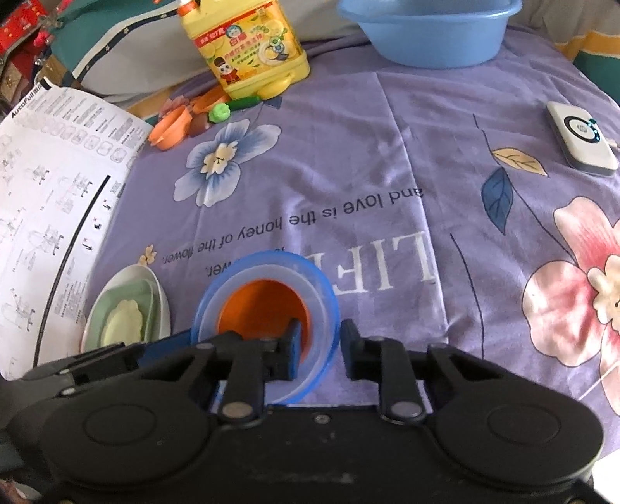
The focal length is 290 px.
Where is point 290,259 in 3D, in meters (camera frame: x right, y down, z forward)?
(-0.018, 0.002, 0.165)

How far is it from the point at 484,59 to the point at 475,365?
1.308ft

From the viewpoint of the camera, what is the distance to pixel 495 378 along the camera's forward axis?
2.59 inches

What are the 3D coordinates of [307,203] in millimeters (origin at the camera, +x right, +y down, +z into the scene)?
(-13, -48, 261)

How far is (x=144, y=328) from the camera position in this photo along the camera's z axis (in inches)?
9.77

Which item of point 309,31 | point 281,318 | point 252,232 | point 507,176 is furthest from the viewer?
point 309,31

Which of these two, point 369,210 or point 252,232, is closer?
point 369,210

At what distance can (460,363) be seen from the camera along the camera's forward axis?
78 mm

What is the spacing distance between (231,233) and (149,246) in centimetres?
14.6

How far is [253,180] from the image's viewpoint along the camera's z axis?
1.010 feet

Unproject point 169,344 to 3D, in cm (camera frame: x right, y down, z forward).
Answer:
(-9.9, 5.8, 16.2)

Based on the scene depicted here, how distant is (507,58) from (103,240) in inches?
29.65

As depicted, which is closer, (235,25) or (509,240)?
(509,240)

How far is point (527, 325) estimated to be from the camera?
14.6 centimetres

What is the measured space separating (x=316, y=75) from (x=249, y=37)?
4.97 inches

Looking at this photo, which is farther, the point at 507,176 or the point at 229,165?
the point at 229,165

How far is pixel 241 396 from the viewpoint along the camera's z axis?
0.060m

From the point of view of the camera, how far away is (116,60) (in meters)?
0.426

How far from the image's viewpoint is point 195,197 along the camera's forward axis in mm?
338

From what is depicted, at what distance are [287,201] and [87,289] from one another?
0.419 metres

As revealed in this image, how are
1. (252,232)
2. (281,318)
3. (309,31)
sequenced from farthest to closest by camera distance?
(309,31) → (252,232) → (281,318)

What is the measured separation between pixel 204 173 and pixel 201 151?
63mm

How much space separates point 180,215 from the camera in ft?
1.095
